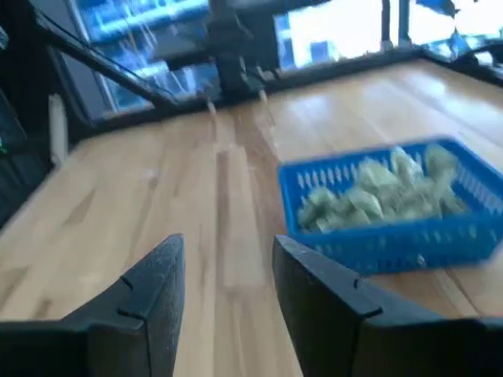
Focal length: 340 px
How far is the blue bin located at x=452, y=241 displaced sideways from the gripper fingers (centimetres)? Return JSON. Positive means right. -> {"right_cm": 16.1}
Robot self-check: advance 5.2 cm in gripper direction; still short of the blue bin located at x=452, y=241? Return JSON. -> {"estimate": true}
